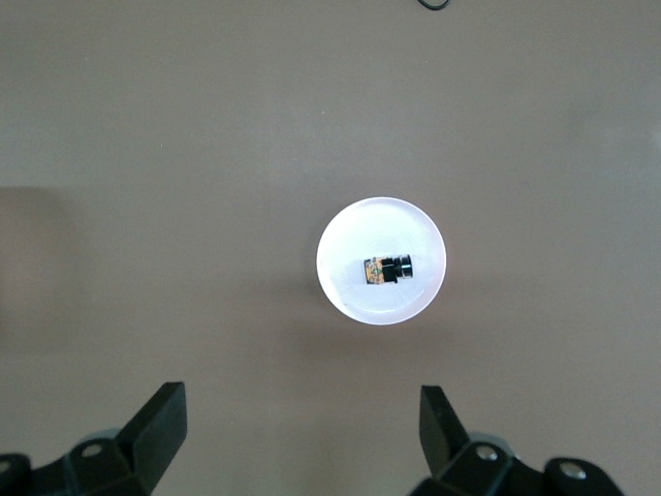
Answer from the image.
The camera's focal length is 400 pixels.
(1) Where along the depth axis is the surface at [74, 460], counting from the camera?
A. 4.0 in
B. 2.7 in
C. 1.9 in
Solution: A.
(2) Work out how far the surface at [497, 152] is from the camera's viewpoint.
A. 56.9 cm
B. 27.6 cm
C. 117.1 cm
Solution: A.
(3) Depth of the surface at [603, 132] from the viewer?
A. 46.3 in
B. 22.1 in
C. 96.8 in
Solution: B.
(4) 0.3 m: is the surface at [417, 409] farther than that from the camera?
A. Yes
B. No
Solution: A.
